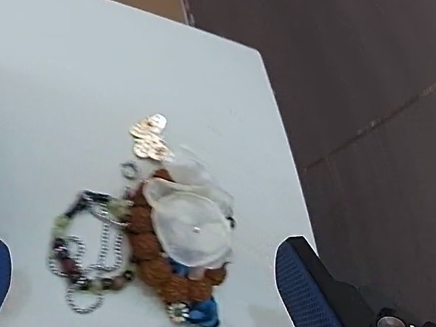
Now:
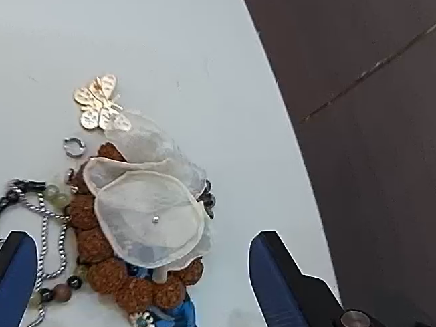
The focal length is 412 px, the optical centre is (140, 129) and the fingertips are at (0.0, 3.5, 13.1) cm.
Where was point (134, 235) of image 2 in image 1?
[179, 240]
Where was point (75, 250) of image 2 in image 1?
[129, 250]
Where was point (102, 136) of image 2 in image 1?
[152, 163]
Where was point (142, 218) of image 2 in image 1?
[186, 228]
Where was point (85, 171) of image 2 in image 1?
[145, 187]
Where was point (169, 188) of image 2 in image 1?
[206, 208]
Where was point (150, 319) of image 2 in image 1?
[185, 309]
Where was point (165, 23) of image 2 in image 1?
[200, 77]
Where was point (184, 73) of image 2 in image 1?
[214, 120]
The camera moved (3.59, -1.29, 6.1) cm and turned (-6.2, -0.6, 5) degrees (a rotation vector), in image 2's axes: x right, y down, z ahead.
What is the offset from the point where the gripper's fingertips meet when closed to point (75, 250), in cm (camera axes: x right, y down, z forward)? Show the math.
In image 1: (129, 250)
Lens distortion: small
With the camera's turn undone = (129, 250) rotated by (6.2, 0.6, -5) degrees = (142, 203)
Parallax in x = 142 − 75 = 67 px
Pixels from centre = 142 − 140 = 2 px
Depth = (focal length × move right − pixels from centre × move ahead) ÷ parallax = (412 × 3.59 − 2 × 6.1) ÷ 67 = (1479.08 − 12.2) ÷ 67 = 1466.88 ÷ 67 = 21.9 cm
Right of the camera ≈ -3.6 cm
Down from the camera ≈ 6.7 cm
Offset = (right, down, depth) − fingertips = (-3.6, 6.7, 21.9) − (0.0, 3.5, 13.1) = (-3.6, 3.2, 8.8) cm
Would closing now pinch that exact spot? no
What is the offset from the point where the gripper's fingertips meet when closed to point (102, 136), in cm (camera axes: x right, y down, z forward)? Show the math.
In image 1: (152, 163)
Lens distortion: small
With the camera's turn undone = (152, 163) rotated by (6.2, 0.6, -5) degrees = (157, 117)
Parallax in x = 157 − 102 = 55 px
Pixels from centre = 157 − 140 = 17 px
Depth = (focal length × move right − pixels from centre × move ahead) ÷ parallax = (412 × 3.59 − 17 × 6.1) ÷ 55 = (1479.08 − 103.7) ÷ 55 = 1375.38 ÷ 55 = 25.0 cm
Right of the camera = (x − centre x) × depth ÷ focal length = (102 − 140) × 25.0 ÷ 412 = -2.3 cm
Down from the camera = (y − centre y) × depth ÷ focal length = (136 − 129) × 25.0 ÷ 412 = 0.4 cm
Offset = (right, down, depth) − fingertips = (-2.3, 0.4, 25.0) − (0.0, 3.5, 13.1) = (-2.3, -3.1, 11.9) cm
Would closing now pinch that exact spot? no
